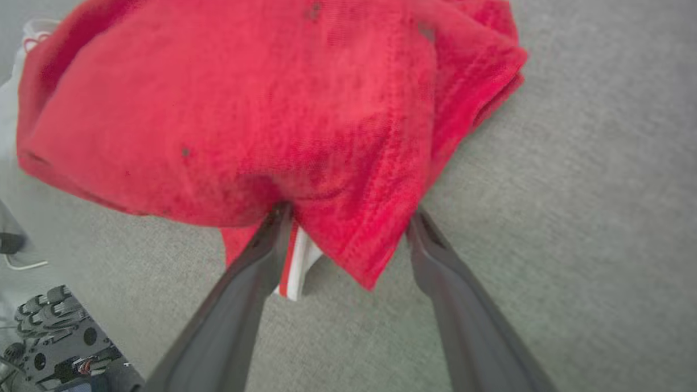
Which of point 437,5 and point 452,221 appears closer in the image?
point 437,5

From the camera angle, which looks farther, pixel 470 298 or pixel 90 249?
pixel 90 249

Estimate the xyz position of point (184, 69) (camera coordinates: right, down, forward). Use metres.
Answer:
(-0.049, -0.038, 0.081)

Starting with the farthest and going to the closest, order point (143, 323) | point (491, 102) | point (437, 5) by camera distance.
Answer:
point (143, 323) > point (491, 102) > point (437, 5)

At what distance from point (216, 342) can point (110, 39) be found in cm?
9.9

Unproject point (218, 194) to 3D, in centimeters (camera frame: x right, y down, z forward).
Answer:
(-3.9, -0.1, 8.3)

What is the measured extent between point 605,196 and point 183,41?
179 mm

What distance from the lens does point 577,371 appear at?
115mm

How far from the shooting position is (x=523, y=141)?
0.133m

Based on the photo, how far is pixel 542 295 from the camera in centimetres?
12.1

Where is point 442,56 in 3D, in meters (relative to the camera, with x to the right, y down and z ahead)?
(0.034, -0.051, 0.101)

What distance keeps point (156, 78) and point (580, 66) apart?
0.186 m

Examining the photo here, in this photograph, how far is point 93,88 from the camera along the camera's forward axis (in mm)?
81

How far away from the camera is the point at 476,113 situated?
110 mm

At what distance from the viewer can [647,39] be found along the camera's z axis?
0.136 m

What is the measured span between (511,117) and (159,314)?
0.218m

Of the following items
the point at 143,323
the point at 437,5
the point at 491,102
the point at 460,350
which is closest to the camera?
the point at 460,350

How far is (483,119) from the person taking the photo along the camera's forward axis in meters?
0.124

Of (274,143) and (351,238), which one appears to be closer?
(274,143)

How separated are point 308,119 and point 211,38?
0.041 metres

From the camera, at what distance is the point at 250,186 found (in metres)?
0.085

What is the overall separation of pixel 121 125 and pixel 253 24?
5.1 cm

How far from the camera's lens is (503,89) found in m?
0.119
